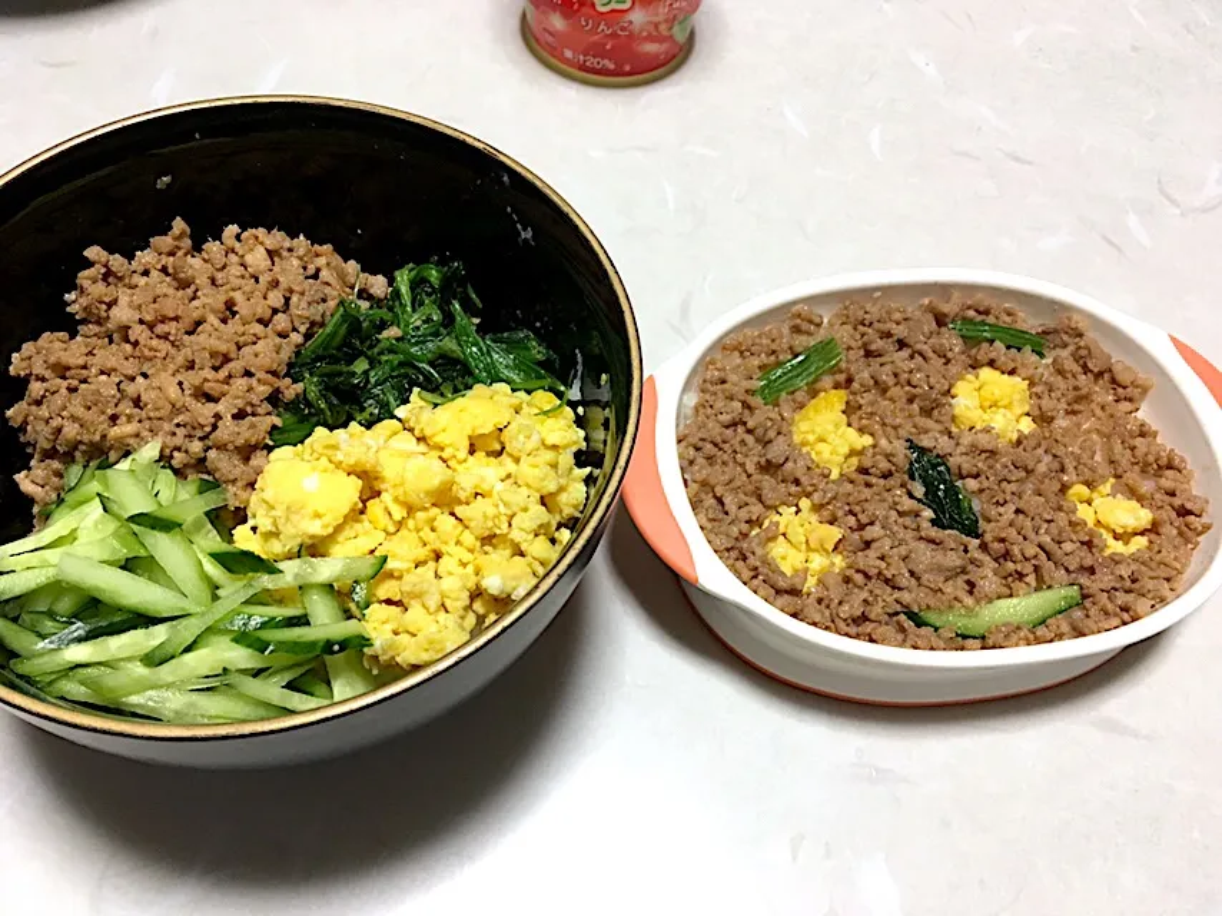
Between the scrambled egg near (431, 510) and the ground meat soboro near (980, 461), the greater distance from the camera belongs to the ground meat soboro.
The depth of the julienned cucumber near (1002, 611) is 0.451 meters.
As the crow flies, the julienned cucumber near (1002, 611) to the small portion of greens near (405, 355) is 0.176 meters.
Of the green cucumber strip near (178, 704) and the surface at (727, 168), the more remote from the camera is the surface at (727, 168).
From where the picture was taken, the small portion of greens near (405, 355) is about 0.448 meters away.
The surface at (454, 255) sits 0.462 meters from the camera.
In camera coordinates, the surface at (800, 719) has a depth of 0.460 meters.
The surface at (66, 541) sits 0.414 meters from the camera.
